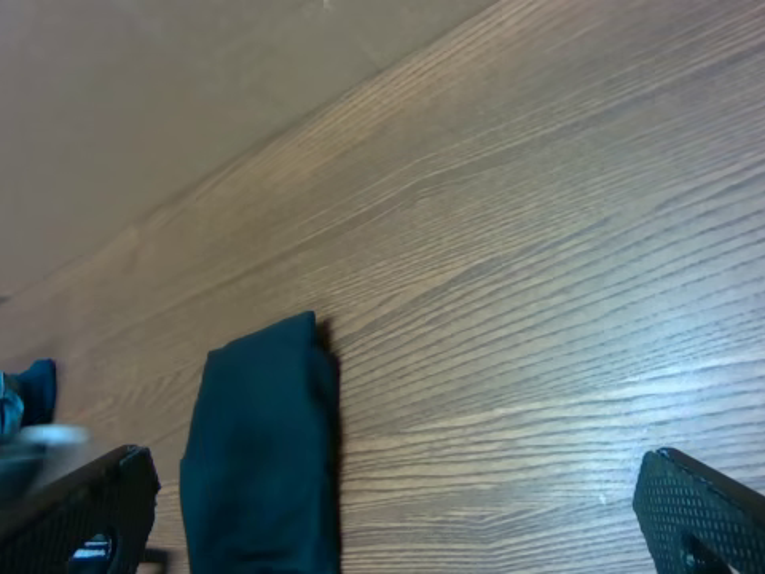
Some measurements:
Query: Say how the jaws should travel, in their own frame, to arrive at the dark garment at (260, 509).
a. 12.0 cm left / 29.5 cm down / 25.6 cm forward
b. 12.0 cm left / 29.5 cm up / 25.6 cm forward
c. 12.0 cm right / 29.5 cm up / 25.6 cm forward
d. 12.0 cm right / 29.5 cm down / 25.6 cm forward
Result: a. 12.0 cm left / 29.5 cm down / 25.6 cm forward
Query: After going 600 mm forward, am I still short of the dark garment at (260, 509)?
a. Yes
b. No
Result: b. No
